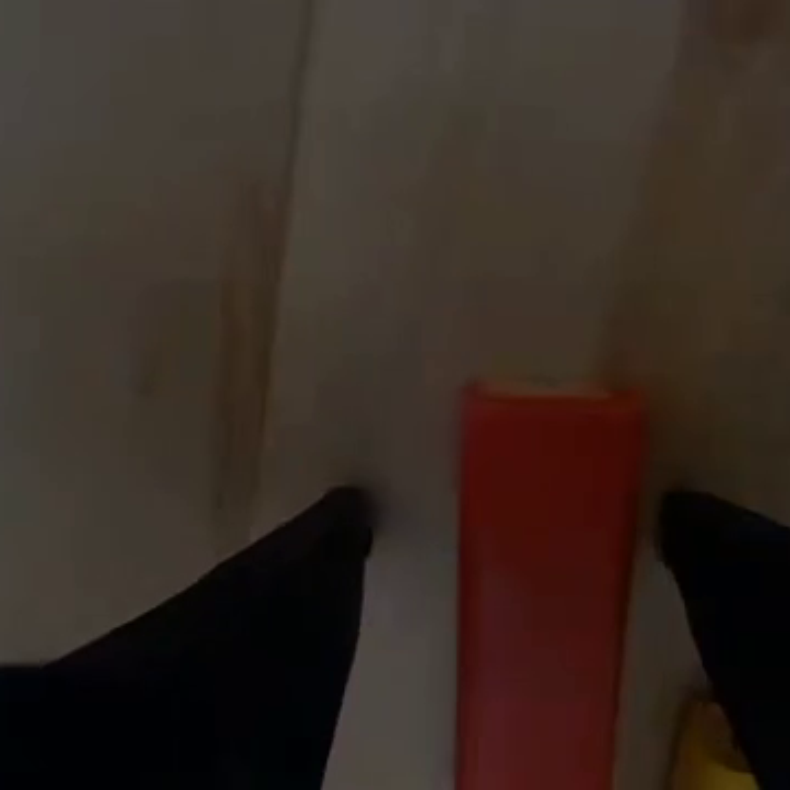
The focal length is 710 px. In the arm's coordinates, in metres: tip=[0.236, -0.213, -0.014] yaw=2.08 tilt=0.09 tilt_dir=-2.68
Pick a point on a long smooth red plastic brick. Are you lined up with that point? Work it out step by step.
Long smooth red plastic brick: at (551, 576)
Spot straight below the gripper: (531, 525)
Offset right in the picture ≈ 0.001 m
Offset up in the picture ≈ 0.004 m
Picture right, in the arm's axes = (cos(yaw), sin(yaw)) = (cos(2.08), sin(2.08)) = (-0.487, 0.873)
Picture up, in the arm's axes = (-sin(yaw), cos(yaw)) = (-0.873, -0.487)
Move = offset right × picture right + offset up × picture up = 0.001 × (-0.487, 0.873) + 0.004 × (-0.873, -0.487) = (-0.004, -0.001) m
New position = tip + move = (0.236, -0.213) + (-0.004, -0.001) = (0.232, -0.214) m
Distance to move = √((-0.004)² + (-0.001)²) = 0.004 m
Lined up (within 0.02 m)? 0.004 < 0.02, so yes
